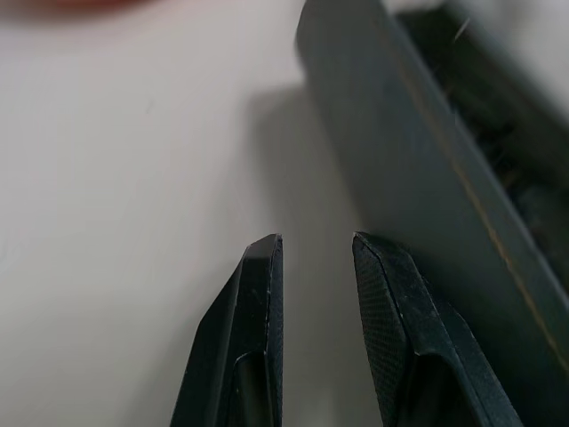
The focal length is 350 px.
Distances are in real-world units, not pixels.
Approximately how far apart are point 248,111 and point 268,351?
0.121m

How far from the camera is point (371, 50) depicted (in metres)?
0.093

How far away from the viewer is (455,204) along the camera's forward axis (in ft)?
0.238

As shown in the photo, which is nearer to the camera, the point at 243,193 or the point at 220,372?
the point at 220,372

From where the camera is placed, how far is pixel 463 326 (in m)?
0.064

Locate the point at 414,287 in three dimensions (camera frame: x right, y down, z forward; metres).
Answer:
(0.026, 0.014, 0.069)

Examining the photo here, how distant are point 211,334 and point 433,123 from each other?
0.210ft

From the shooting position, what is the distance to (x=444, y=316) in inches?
2.56

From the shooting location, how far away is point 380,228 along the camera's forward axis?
0.310 ft

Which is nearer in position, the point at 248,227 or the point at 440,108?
the point at 440,108

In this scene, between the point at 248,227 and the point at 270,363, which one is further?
the point at 248,227

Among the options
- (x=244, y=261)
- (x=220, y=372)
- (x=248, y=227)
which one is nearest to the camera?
(x=220, y=372)

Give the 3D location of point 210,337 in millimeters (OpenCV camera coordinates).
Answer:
(-13, 22, 64)

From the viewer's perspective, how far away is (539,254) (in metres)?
0.063

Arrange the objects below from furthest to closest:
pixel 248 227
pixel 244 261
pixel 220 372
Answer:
1. pixel 248 227
2. pixel 244 261
3. pixel 220 372

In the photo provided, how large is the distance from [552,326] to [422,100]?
5.2cm

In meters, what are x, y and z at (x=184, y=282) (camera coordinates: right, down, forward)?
(-0.035, 0.023, 0.121)

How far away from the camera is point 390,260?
76 millimetres

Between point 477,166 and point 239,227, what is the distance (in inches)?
3.25

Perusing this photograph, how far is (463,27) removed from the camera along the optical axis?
0.104 metres

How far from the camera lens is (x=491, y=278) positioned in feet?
0.218

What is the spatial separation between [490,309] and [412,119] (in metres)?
0.044
